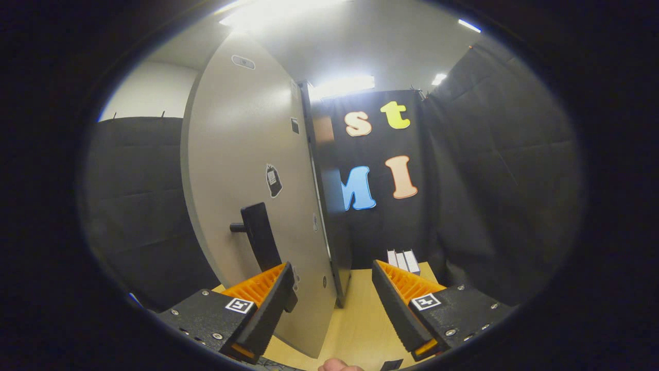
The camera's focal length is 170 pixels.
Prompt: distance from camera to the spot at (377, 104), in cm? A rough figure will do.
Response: 105 centimetres.

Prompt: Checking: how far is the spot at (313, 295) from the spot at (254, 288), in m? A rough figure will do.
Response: Close to 0.29 metres.

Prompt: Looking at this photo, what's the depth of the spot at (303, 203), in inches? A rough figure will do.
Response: Estimated at 13 inches.

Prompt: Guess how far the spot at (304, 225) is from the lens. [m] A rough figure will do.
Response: Depth: 0.33 metres.

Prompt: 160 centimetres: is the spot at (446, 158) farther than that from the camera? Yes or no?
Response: no

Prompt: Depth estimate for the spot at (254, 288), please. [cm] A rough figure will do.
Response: 9 centimetres from the camera.

